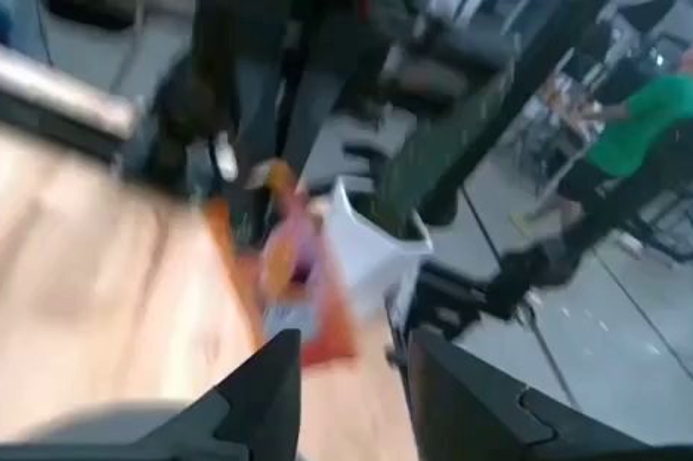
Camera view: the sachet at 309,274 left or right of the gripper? Left.
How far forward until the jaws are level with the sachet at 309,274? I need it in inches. About 2.1 in.
